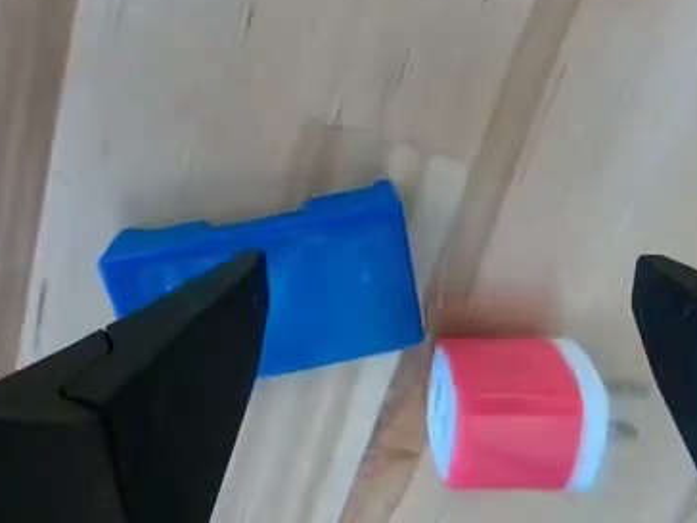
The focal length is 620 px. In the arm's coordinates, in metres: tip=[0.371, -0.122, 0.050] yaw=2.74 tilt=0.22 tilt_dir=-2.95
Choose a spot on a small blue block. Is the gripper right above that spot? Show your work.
Small blue block: pixel (336, 246)
Going straight down, the gripper lands at: (419, 247)
Offset right in the image ≈ -0.018 m
Offset up in the image ≈ 0.002 m
Image right, in the arm's axes = (cos(yaw), sin(yaw)) = (cos(2.74), sin(2.74)) = (-0.920, 0.391)
Image up, in the arm's axes = (-sin(yaw), cos(yaw)) = (-0.391, -0.920)
Move = offset right · image right + offset up · image up = -0.018 · (-0.920, 0.391) + 0.002 · (-0.391, -0.920) = (0.016, -0.009) m
New position = tip + move = (0.371, -0.122) + (0.016, -0.009) = (0.387, -0.131) m
Distance to move = √(0.016² + (-0.009)²) = 0.018 m
Lined up (within 0.02 m)? 0.018 < 0.02, so yes
